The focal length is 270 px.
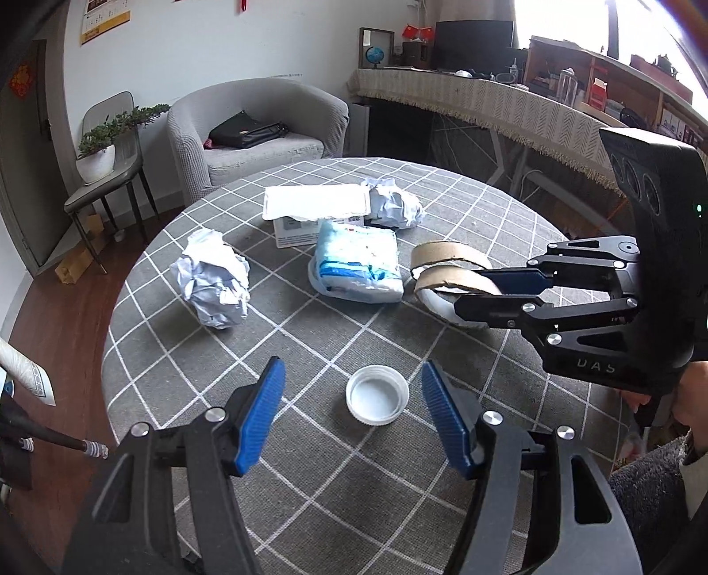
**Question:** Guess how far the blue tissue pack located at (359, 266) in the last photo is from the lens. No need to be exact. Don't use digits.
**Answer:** Seventeen centimetres

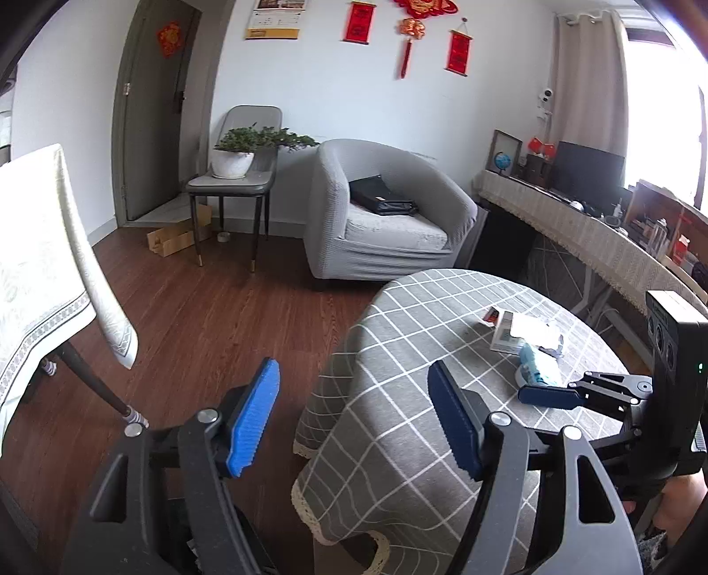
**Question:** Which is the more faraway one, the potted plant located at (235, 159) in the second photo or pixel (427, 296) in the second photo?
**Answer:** The potted plant located at (235, 159) in the second photo

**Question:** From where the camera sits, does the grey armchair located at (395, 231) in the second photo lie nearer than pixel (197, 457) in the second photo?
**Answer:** No

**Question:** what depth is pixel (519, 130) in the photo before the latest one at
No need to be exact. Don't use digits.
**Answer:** Sixty-two centimetres

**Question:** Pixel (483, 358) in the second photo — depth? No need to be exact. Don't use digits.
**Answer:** Twenty-seven centimetres

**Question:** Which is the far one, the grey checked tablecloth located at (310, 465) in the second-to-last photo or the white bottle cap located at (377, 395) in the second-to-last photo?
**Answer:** The white bottle cap

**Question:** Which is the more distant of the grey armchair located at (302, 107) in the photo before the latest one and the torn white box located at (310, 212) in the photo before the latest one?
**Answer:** The grey armchair

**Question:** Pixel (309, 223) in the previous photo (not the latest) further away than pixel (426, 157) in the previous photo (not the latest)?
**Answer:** No

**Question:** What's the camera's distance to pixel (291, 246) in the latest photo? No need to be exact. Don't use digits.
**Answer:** One hundred fifty-nine centimetres

